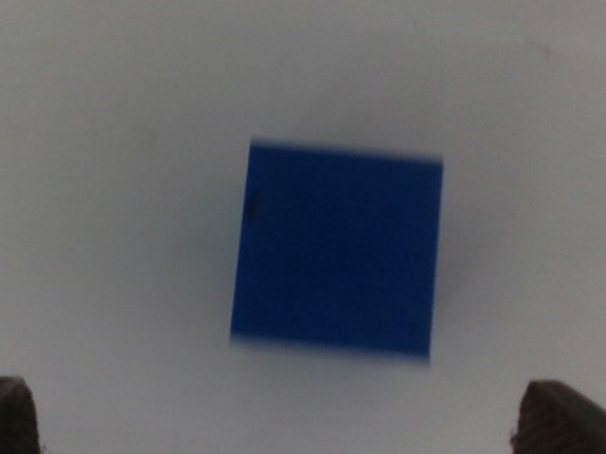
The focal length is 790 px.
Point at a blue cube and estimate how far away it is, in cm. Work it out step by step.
Pixel: (339, 226)
Edges: (240, 239), (436, 259)
Span in pixels = √((436 - 240)² + (259 - 239)²) = 197 px
Actual span ≈ 4.9 cm
Depth = focal length · actual span / span in pixels = 790 · 4.9 / 197 = 19.6 cm
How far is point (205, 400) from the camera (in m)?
0.24
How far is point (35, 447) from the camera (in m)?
0.12
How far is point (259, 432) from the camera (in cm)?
24.3
